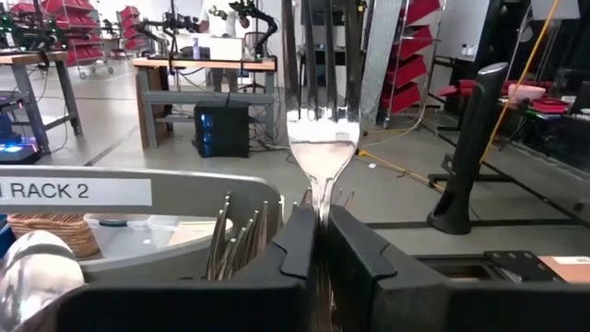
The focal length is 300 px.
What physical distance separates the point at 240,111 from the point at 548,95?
219.5 centimetres

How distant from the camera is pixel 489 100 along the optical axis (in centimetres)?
159.7

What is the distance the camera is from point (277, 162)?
2.75m

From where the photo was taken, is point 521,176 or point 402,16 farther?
point 402,16

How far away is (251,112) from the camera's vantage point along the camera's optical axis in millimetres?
2962

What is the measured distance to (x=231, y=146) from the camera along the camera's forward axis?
2801 millimetres

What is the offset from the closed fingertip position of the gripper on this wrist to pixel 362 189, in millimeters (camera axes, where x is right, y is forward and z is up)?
(528, 2248, -184)

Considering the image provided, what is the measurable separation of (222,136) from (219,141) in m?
0.05

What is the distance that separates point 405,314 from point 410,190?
2.50 meters

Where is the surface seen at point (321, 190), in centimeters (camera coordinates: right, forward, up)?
(0.9, 10.3, -0.9)

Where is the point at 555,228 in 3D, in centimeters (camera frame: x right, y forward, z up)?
(172.5, 196.1, -42.6)

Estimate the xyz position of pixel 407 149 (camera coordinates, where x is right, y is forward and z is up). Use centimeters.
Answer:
(122.7, 322.8, 15.0)

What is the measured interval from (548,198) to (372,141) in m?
1.63

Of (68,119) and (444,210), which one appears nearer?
(444,210)

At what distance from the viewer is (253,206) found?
13.1 cm

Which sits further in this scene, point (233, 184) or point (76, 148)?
point (76, 148)

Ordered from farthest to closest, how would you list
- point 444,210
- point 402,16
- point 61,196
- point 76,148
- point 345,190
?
point 402,16 → point 76,148 → point 345,190 → point 444,210 → point 61,196

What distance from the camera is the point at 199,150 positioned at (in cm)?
282.8

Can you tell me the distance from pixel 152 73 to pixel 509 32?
3.89 meters

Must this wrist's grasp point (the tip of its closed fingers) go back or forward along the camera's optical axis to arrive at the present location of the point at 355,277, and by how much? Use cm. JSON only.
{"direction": "back", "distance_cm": 3.7}

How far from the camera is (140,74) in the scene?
8.714ft

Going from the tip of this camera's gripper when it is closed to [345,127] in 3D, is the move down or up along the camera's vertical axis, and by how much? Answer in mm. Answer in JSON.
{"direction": "up", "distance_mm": 31}

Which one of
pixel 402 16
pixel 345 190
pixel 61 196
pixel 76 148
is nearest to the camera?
pixel 61 196

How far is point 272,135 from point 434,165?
1.61m

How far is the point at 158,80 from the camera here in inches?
109.75

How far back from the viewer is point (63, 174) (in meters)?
0.12

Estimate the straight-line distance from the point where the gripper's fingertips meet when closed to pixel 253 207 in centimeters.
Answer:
3.6
